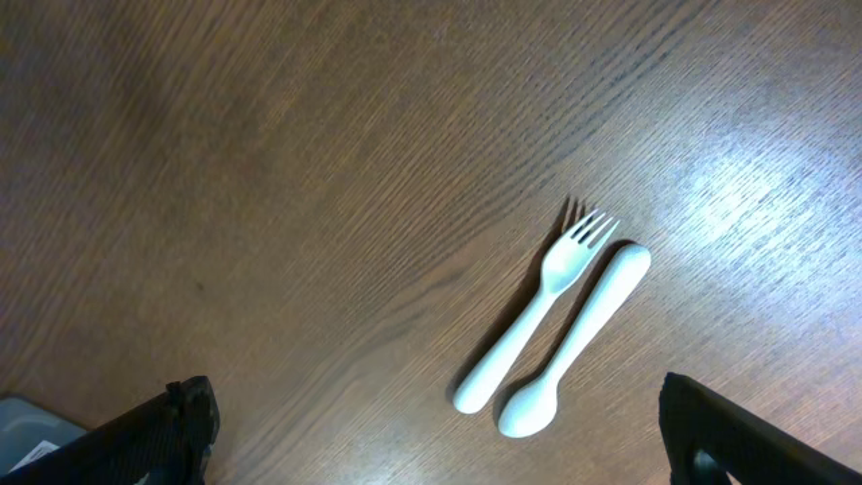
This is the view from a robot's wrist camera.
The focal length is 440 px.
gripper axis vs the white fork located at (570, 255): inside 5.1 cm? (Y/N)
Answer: N
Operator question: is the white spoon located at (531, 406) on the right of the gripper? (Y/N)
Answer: Y
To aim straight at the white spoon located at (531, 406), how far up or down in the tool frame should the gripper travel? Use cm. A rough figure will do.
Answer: down by 15 cm
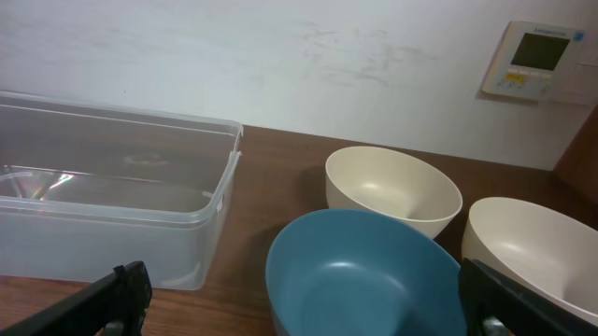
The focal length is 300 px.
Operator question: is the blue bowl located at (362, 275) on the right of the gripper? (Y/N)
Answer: Y
